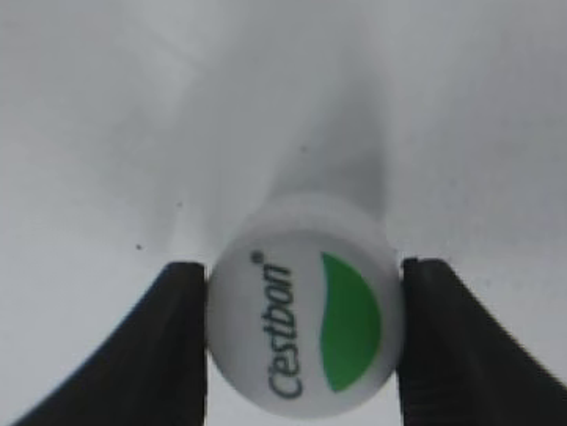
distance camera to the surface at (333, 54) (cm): 11
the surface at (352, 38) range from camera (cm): 11
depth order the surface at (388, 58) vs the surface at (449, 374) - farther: surface at (388, 58)
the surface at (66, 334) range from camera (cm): 13
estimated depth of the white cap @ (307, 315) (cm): 11
